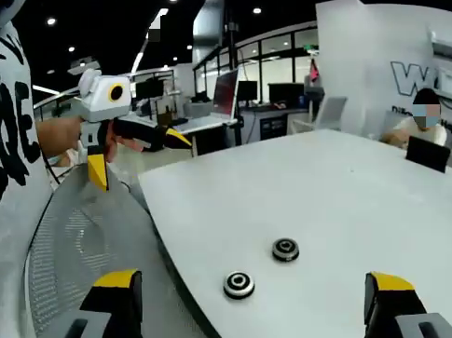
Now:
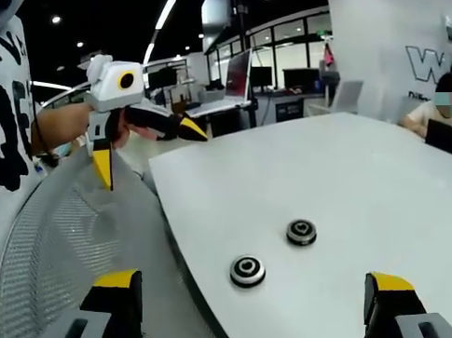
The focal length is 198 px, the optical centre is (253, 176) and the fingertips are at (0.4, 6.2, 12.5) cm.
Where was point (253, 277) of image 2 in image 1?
[244, 290]
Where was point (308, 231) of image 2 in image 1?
[291, 248]
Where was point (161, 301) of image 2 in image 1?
[158, 311]
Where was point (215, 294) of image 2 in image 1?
[211, 305]
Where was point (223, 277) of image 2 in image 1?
[217, 290]
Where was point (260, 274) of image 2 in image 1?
[250, 287]
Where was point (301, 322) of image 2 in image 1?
[289, 329]
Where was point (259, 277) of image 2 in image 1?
[249, 290]
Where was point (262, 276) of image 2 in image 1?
[252, 289]
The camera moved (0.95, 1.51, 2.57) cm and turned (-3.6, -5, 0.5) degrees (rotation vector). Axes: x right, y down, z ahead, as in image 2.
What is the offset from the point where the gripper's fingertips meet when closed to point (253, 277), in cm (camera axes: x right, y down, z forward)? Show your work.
Match in image 1: (244, 290)
Lens distortion: too large to triangulate
Estimated depth ≈ 20.3 cm
Right of the camera ≈ 0.0 cm
Down from the camera ≈ 11.5 cm
Offset = (right, down, depth) - fingertips = (0.0, 11.5, 20.3) - (0.4, 6.2, 12.5) = (-0.4, 5.3, 7.8) cm
Between the fingers? no
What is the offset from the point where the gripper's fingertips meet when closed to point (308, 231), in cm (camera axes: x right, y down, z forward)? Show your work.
Match in image 1: (291, 248)
Lens distortion: small
Corrected for the turn = (291, 248) rotated by (3.6, 5, -0.5) degrees = (309, 235)
Disparity in y = 235 - 231 = 4 px, too small to triangulate
Estimated depth ≈ 26.0 cm
Right of the camera ≈ 7.6 cm
Down from the camera ≈ 7.6 cm
Offset = (right, down, depth) - fingertips = (7.6, 7.6, 26.0) - (0.4, 6.2, 12.5) = (7.2, 1.4, 13.5) cm
Between the fingers? no
